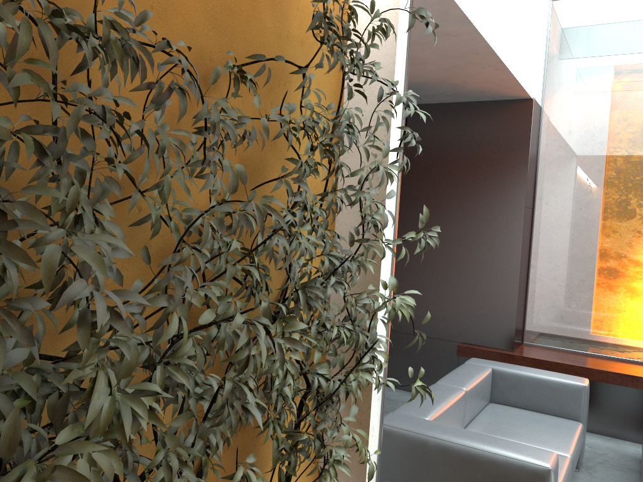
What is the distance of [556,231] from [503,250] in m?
0.66

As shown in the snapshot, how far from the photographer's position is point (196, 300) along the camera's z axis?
1.24m

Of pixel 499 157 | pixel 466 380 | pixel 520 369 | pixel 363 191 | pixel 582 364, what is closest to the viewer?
pixel 363 191

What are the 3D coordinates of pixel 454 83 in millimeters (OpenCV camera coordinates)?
(1157, -1375, 4850)

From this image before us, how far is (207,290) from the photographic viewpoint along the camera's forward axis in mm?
1350

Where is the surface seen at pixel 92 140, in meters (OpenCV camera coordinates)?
(-0.46, -0.20, 1.12)

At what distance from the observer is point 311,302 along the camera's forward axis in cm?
196

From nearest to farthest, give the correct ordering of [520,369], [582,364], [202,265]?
[202,265], [520,369], [582,364]

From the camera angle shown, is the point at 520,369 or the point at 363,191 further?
the point at 520,369

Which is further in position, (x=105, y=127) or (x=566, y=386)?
(x=566, y=386)

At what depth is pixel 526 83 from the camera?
16.2 feet

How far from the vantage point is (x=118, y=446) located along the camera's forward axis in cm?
128

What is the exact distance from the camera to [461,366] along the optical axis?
171 inches

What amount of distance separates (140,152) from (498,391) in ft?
12.7

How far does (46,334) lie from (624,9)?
5.77 metres

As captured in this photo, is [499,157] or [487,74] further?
[499,157]

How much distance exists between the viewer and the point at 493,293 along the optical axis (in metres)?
5.38

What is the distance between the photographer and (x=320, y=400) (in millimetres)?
2077

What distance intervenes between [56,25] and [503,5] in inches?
148

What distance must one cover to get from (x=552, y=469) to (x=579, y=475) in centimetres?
178

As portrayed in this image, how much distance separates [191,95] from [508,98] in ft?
13.9

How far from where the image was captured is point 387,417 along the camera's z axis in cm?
310

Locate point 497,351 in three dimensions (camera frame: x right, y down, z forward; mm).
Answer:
(1671, 1049, 5301)
